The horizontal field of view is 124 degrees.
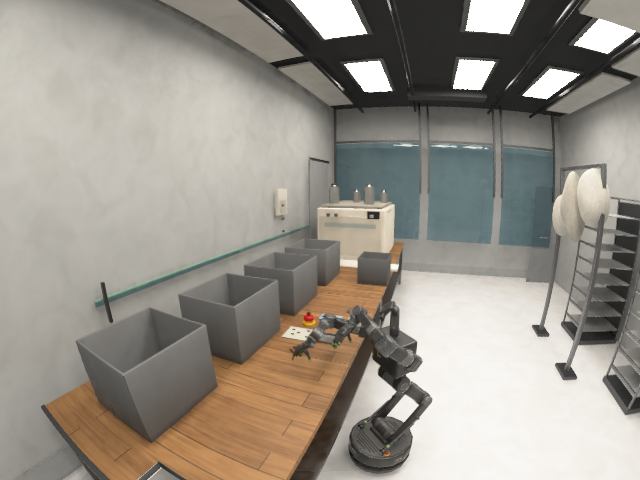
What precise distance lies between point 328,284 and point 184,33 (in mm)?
3433

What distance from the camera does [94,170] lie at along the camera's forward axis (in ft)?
5.934

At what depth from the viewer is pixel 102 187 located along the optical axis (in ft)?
6.243

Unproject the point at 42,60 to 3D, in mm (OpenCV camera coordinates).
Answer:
(-1980, -1281, 1139)

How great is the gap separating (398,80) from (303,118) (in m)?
1.993

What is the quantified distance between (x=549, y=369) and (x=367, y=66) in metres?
5.177

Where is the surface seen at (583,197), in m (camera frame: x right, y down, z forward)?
(3.015, -0.486, 2.397)

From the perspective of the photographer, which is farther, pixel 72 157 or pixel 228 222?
pixel 228 222

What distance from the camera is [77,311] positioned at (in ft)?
5.589

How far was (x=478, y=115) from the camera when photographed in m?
6.063

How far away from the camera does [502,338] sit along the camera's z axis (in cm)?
371.0

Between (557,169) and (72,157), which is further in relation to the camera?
(557,169)

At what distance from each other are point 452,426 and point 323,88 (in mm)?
5723

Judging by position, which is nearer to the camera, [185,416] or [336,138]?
[185,416]

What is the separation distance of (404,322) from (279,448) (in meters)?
3.722

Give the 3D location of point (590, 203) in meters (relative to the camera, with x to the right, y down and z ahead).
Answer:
(3.010, -0.406, 2.285)

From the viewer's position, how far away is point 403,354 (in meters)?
1.473

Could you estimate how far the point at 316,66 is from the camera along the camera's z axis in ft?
12.634

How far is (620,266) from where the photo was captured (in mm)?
2791

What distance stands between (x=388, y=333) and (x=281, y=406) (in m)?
0.826

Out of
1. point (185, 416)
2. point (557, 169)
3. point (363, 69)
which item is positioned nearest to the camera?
point (185, 416)

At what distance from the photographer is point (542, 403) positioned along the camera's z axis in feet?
7.262

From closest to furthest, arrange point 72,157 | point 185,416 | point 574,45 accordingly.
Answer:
point 185,416, point 72,157, point 574,45
